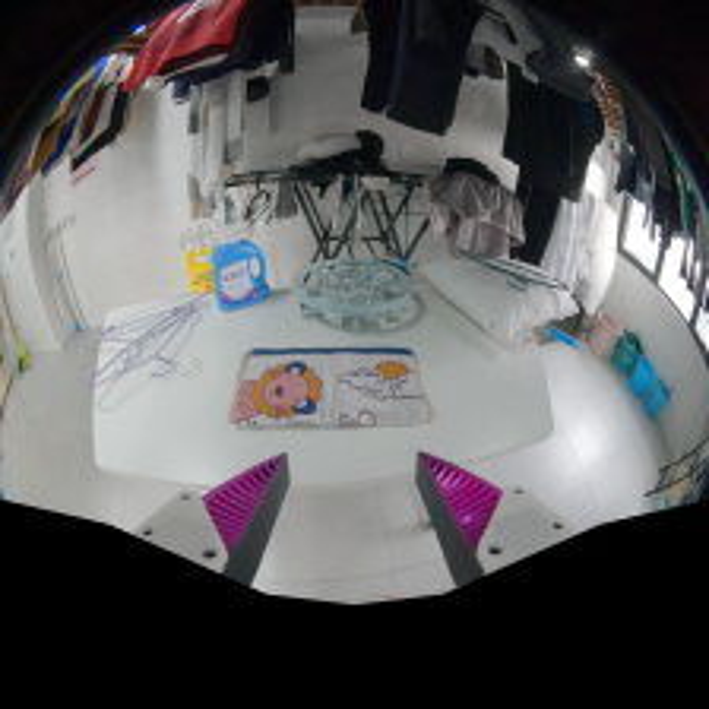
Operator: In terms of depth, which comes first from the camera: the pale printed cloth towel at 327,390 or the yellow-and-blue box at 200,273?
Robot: Pretty sure it's the pale printed cloth towel.
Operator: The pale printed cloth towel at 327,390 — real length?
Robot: Roughly 34.6 cm at its longest.
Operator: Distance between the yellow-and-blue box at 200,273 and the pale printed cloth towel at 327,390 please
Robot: Around 146.5 cm.
